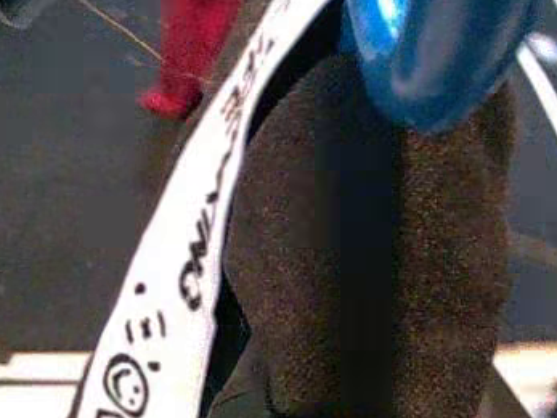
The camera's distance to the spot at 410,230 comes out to 66 mm.
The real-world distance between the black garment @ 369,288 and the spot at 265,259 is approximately 12 mm.
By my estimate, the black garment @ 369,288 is 67 mm from the camera.
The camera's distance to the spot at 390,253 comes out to 67 mm.
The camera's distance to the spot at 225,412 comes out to 69 mm.
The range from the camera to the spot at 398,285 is 66 mm.
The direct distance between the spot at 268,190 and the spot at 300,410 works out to 23 mm.
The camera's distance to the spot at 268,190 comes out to 71 mm.
